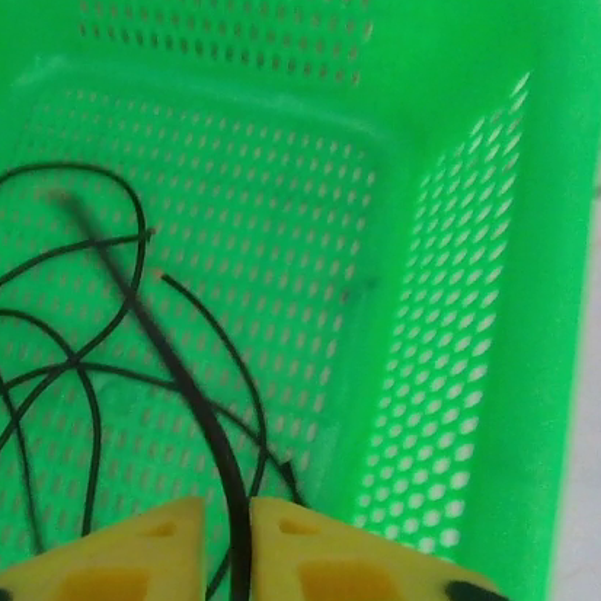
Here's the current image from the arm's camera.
Follow the gripper's pointing line: does it get within 0.03 m of the green basket at 479,331?
A) No
B) Yes
-> A
Determine the axial distance between the fingertips and the green basket at 479,331.
A) 0.114 m
B) 0.284 m
C) 0.073 m
D) 0.180 m
-> C
